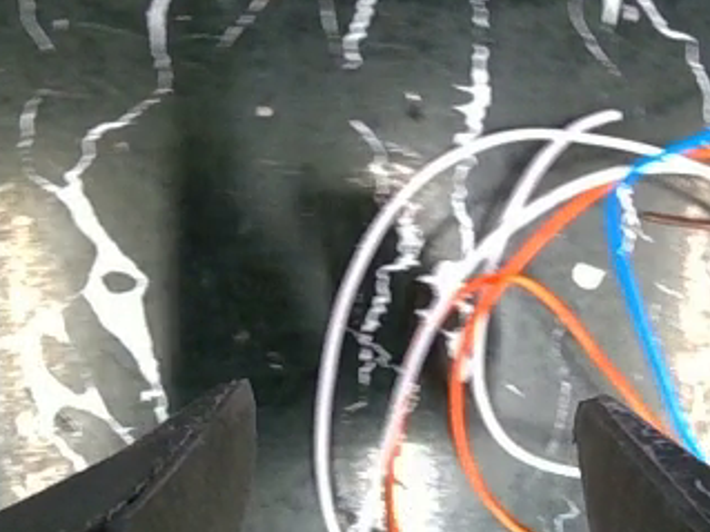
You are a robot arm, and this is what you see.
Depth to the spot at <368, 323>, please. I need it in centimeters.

Looking through the camera, the spot at <368, 323> is about 18.1 cm away.

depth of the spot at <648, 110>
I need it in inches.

Measured from the camera, the spot at <648, 110> is 7.2 in away.

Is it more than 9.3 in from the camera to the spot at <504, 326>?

no

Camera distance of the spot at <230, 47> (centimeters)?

Measured from the camera, the spot at <230, 47> is 17.0 cm away.

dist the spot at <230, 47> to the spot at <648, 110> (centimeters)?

The estimated distance from the spot at <648, 110> to the spot at <230, 47> is 8.7 cm.

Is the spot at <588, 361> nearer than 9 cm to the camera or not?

no

